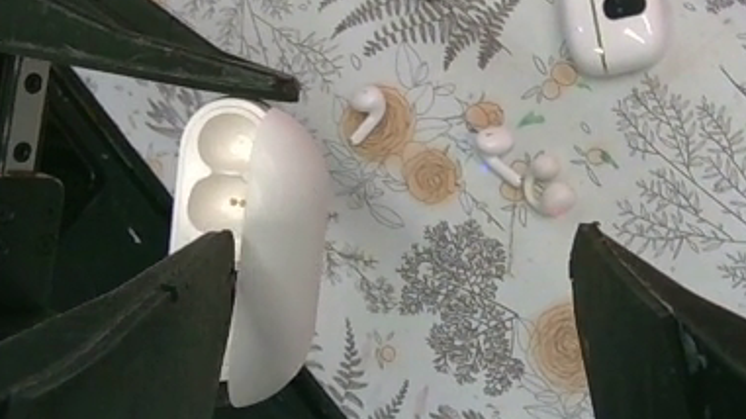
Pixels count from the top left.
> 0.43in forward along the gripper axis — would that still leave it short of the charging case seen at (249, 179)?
yes
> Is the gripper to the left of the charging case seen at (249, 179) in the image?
no
